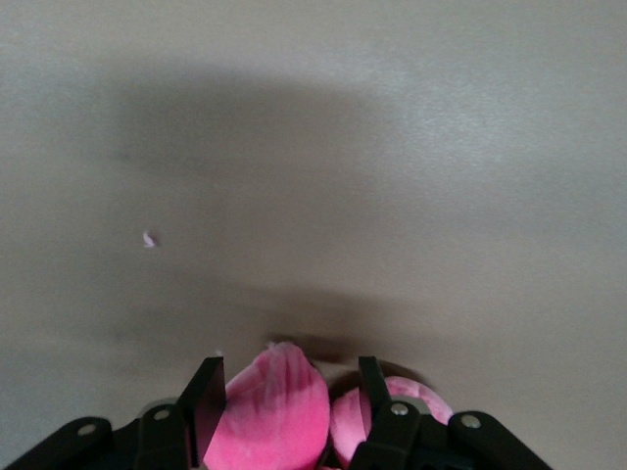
1. Relative to the camera, is the surface at (13,155) farther off than the surface at (87,336)? Write 1 for yes and 0 for no.
0
2. In the actual world, the surface at (13,155) is how far from the surface at (55,142)? No need to be exact.
roughly 2 cm
3. the depth at the surface at (55,142)? No need to be exact.
roughly 15 cm
